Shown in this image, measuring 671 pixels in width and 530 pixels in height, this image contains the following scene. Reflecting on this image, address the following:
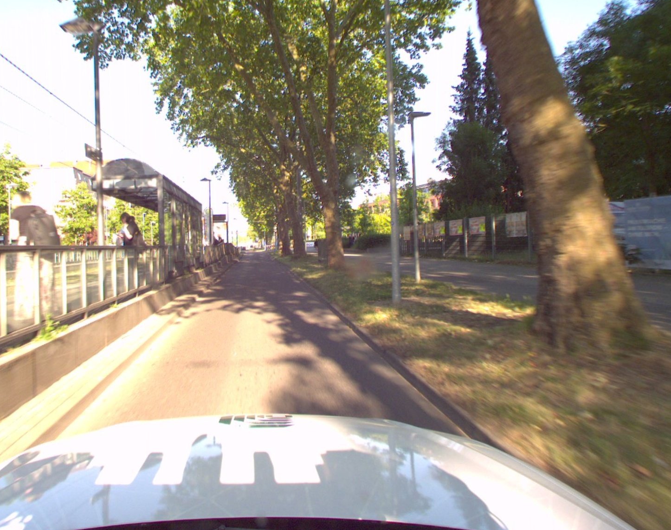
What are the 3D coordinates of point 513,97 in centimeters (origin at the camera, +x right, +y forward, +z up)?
(185, 523, 179)

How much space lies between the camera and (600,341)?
15.2ft

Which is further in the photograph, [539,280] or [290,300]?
[290,300]

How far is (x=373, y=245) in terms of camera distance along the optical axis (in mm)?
40812

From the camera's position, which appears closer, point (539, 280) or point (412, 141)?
point (539, 280)

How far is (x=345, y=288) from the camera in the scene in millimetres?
12347

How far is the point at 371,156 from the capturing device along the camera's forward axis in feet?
99.9

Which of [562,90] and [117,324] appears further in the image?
[117,324]

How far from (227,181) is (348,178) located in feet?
40.8

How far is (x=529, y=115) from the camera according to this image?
16.8ft

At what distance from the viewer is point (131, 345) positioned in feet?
18.8

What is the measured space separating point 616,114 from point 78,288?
1713cm

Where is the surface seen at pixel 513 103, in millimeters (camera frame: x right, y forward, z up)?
(1845, 5225, 1727)

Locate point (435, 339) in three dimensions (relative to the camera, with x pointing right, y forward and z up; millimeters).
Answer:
(1203, 6165, -932)

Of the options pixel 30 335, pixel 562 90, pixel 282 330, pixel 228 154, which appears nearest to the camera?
pixel 30 335

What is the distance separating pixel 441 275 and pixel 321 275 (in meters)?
4.15

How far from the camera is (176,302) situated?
32.9ft

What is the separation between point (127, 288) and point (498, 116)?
601 centimetres

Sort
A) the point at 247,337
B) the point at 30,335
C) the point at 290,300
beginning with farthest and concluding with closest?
the point at 290,300
the point at 247,337
the point at 30,335

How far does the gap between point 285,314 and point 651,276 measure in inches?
348

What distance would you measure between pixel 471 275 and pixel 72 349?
37.7ft

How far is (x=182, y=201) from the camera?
1325cm

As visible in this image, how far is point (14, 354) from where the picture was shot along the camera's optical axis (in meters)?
3.44
